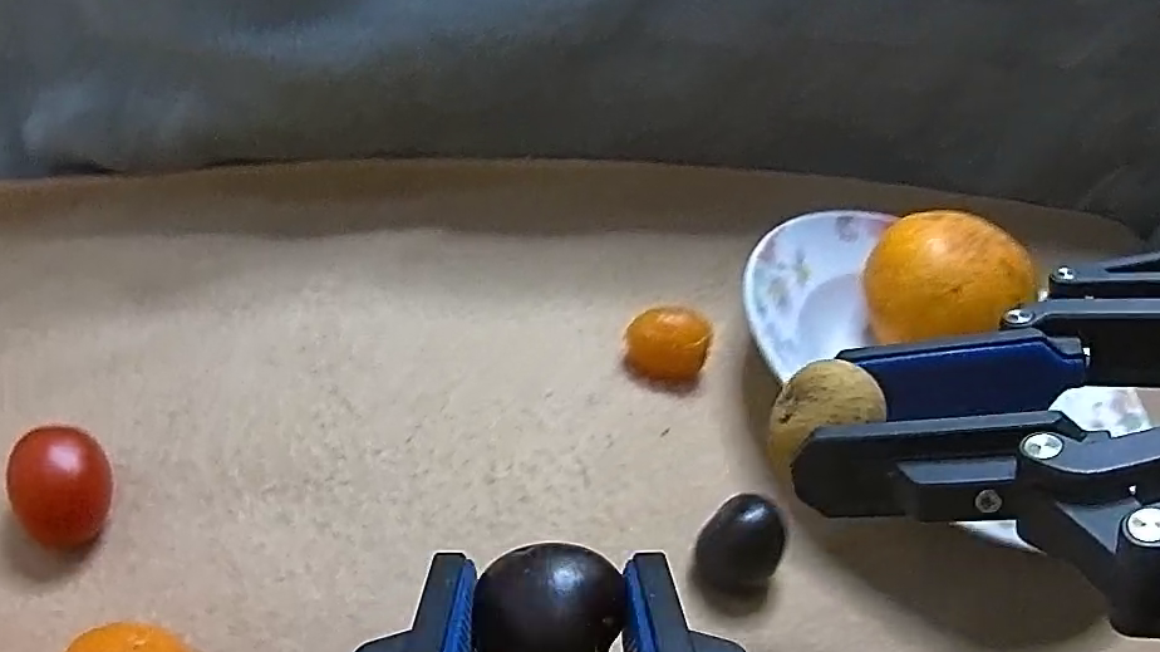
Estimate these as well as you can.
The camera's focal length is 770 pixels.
1. Two claims: the red cherry tomato at pixel (59, 475) is to the left of the small orange tomato at pixel (665, 344), or the red cherry tomato at pixel (59, 475) is to the right of the small orange tomato at pixel (665, 344), from the camera's view. Which direction appears in the true claim: left or right?
left
2. Is the claim 'the small orange tomato at pixel (665, 344) is nearer the camera than the red cherry tomato at pixel (59, 475)' true?
no
3. If the robot grabbed at the view's centre and missed the floral white plate at pixel (805, 299), on which side of the floral white plate at pixel (805, 299) did that attempt land, right or left?
left
4. To centre the red cherry tomato at pixel (59, 475) in the frame, would a left or right pan of the camera help?
left
5. If the floral white plate at pixel (805, 299) were pushed to the right in the image, would it end up nearer the photo's centre?
no
6. Ranking the objects by how close they appear to the image's bottom edge, closest first, does the red cherry tomato at pixel (59, 475) rank above the small orange tomato at pixel (665, 344)?
yes
